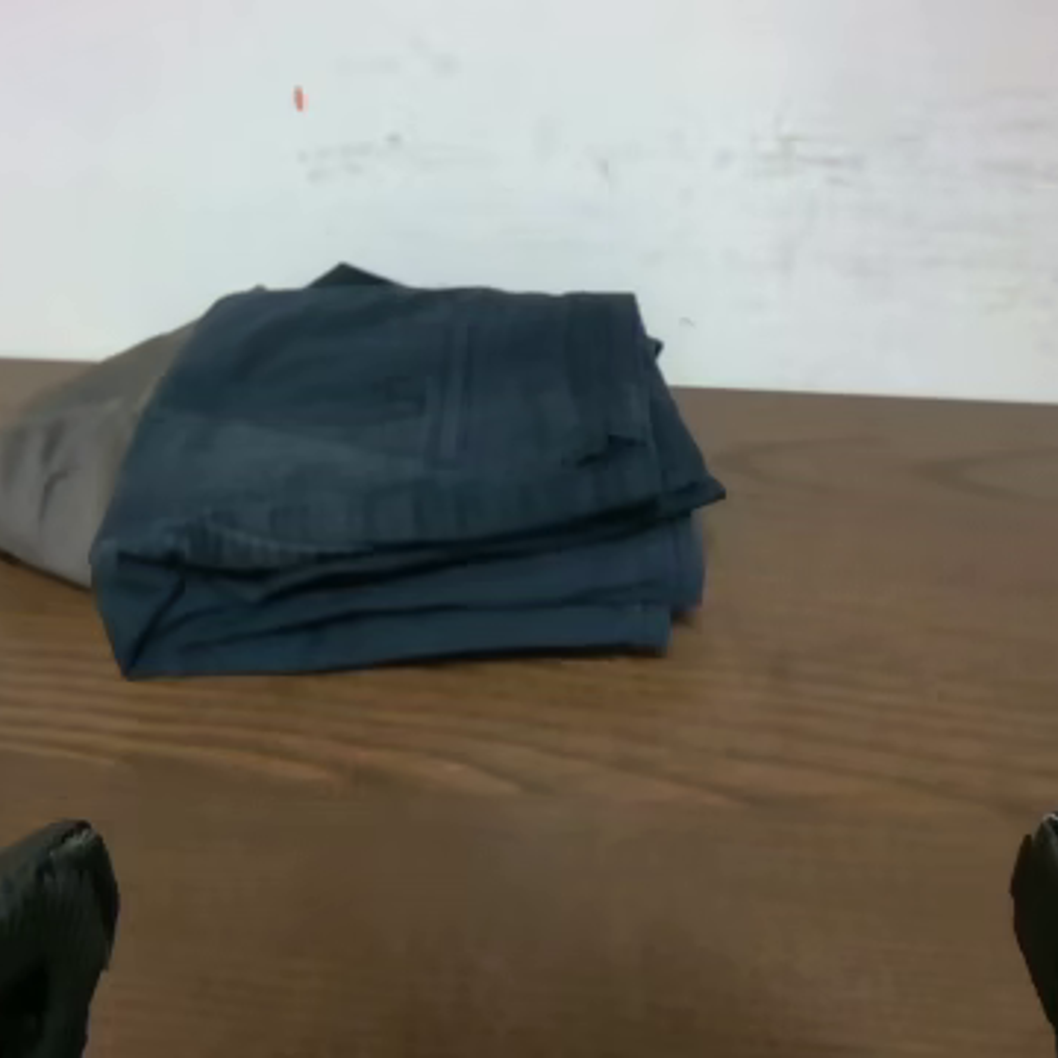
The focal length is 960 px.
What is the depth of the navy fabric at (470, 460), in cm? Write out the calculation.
Physical size ≈ 23.9 cm
Edges: (120, 481), (695, 448)
Size in pixels = √((695 − 120)² + (481 − 448)²) = 576 px
Distance = focal length × physical size ÷ size in pixels = 960 × 23.9 ÷ 576 = 39.8 cm
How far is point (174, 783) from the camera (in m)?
0.317
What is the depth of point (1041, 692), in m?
0.369
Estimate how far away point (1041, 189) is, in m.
0.530
